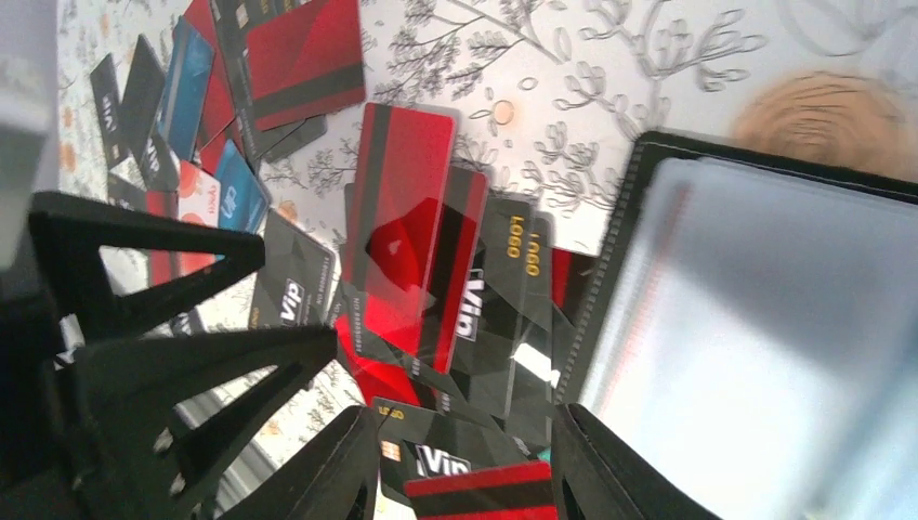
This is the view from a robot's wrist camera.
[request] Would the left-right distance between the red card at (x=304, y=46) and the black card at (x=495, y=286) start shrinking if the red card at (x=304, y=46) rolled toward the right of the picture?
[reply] Yes
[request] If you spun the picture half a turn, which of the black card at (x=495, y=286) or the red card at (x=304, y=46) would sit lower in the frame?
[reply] The red card
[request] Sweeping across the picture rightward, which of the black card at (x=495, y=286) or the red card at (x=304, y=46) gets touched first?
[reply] The red card
